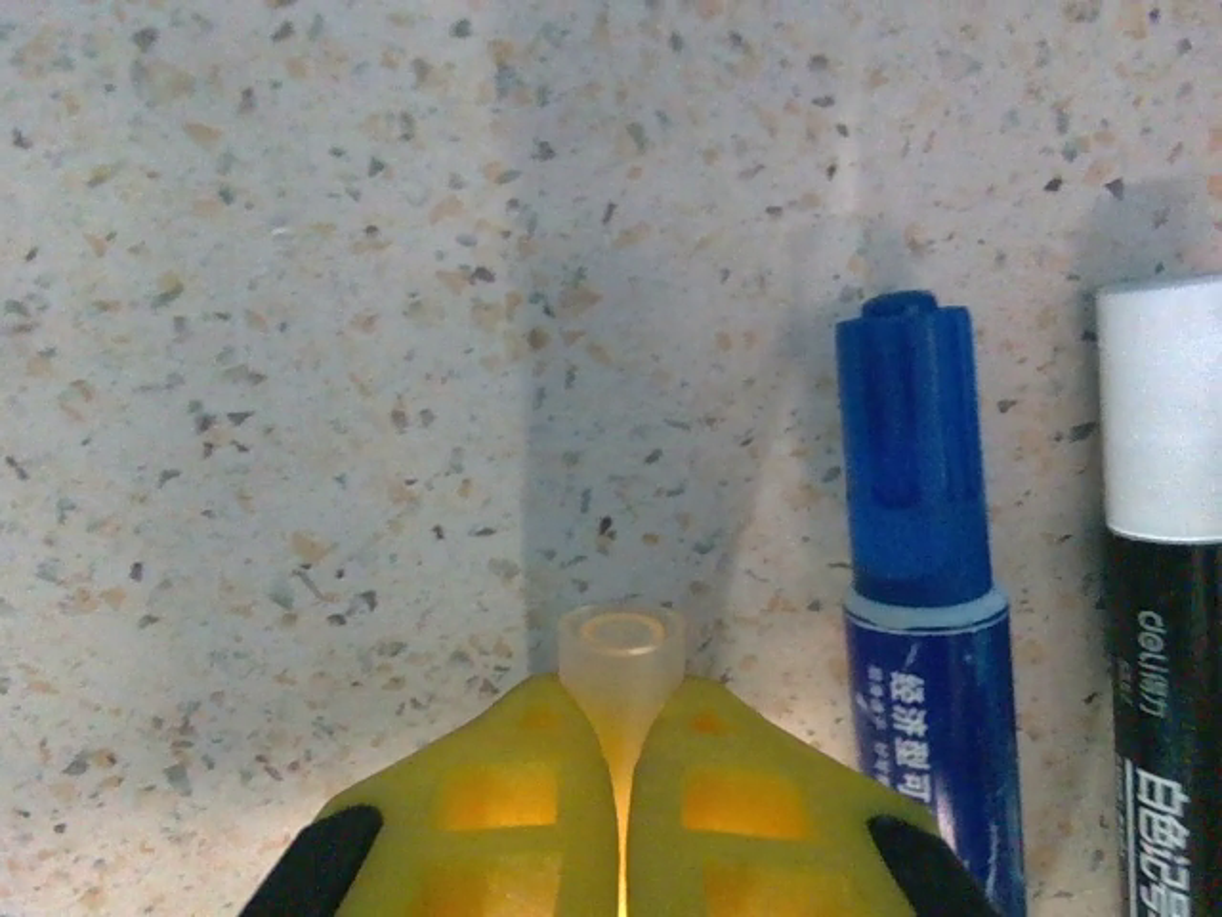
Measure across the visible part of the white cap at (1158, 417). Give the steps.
Real span ≈ 3.0 cm
Edges: (1158, 283), (1158, 541)
Span in pixels = 541 - 283 = 258 px
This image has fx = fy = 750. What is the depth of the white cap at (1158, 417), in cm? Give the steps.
Distance from the camera = focal length * real span / span in pixels = 750 * 3.0 / 258 = 8.7 cm
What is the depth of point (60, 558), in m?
0.088
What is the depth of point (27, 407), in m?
0.084
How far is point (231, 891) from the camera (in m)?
0.097
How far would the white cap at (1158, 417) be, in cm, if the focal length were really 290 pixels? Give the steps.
Distance from the camera = focal length * real span / span in pixels = 290 * 3.0 / 258 = 3.4 cm
